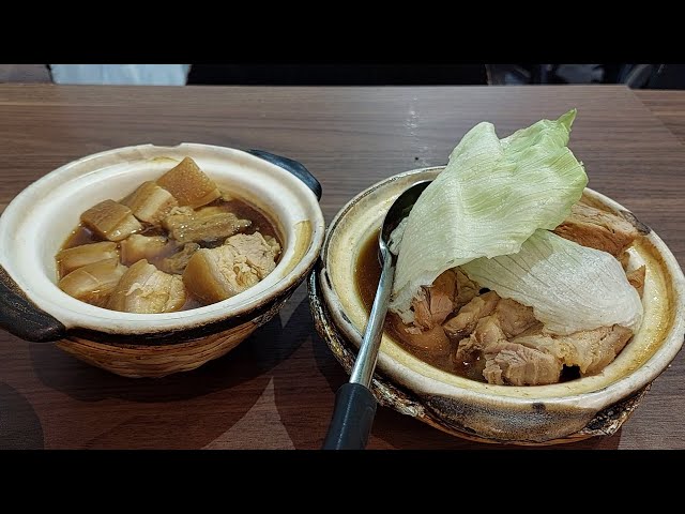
The estimated depth of the metal spoon at pixel (365, 363) from the camera is four hundred seventy-four millimetres.
The estimated depth of the fatty pork slice at pixel (580, 346) from the camera is five hundred two millimetres.
The estimated depth of the pork belly cube at pixel (229, 267) from the camera is five hundred thirty-five millimetres.
The estimated depth of the surface at (577, 346) from the camera is five hundred two millimetres.
The estimated depth of the surface at (299, 404) from the camera is five hundred forty-seven millimetres.
The estimated depth of the surface at (54, 212) from the camera is five hundred fifty-five millimetres.
Along the camera's viewing axis, the surface at (365, 244) is five hundred eighty-four millimetres out.
The distance separating the metal spoon at pixel (365, 363) and the pork belly cube at pixel (229, 267) is roughly one hundred ten millimetres.
